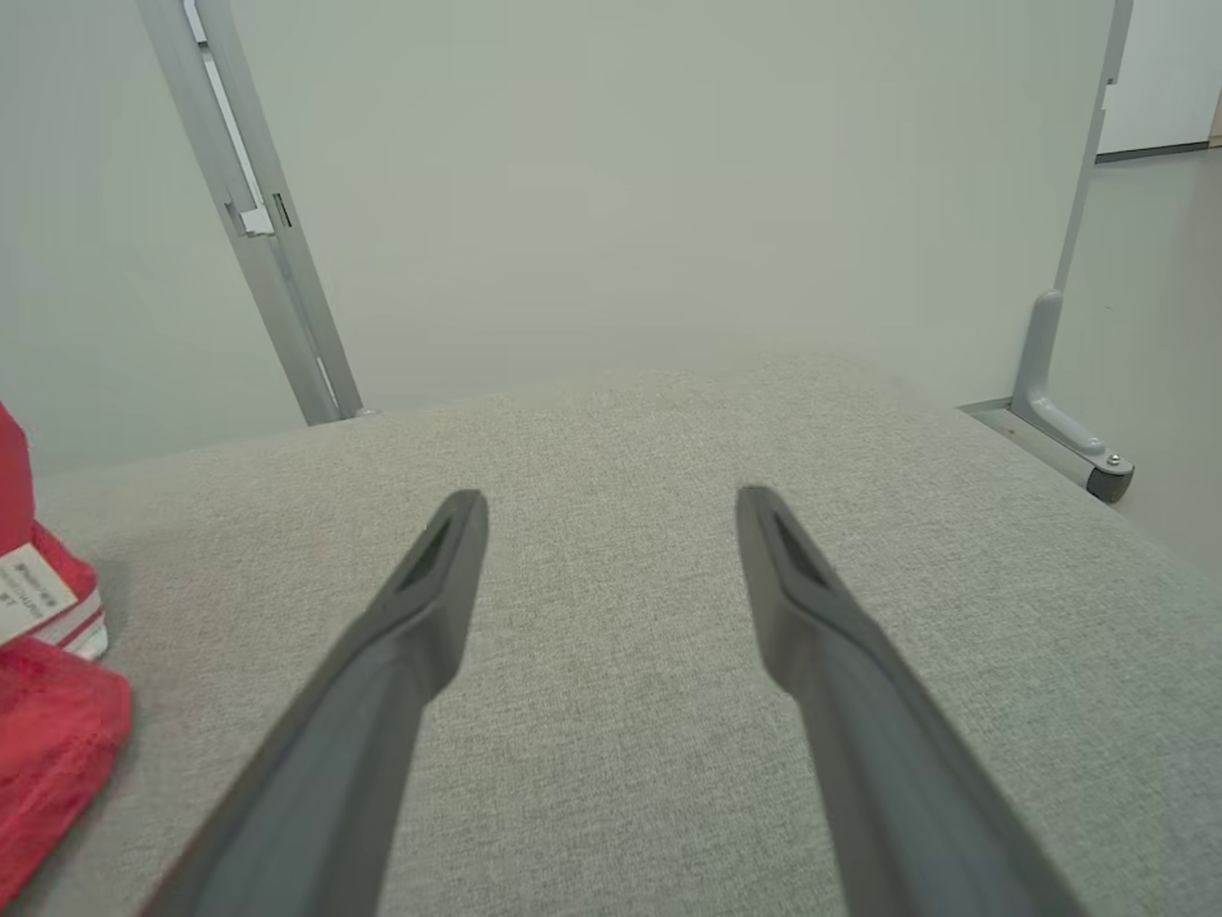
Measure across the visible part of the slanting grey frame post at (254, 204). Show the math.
Actual size: about 7.7 cm
Endpoints: (220, 217), (289, 192)
Apparent size = sqrt((289 - 220)^2 + (217 - 192)^2) = 73 px
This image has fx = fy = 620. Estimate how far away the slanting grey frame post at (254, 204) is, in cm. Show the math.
Distance = focal length * actual size / apparent size = 620 * 7.7 / 73 = 65.4 cm
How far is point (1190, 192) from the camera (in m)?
2.206
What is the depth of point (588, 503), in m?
0.333
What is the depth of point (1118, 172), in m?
2.567
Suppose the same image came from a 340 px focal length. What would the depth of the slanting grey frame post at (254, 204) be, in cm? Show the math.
Distance = focal length * actual size / apparent size = 340 * 7.7 / 73 = 35.9 cm
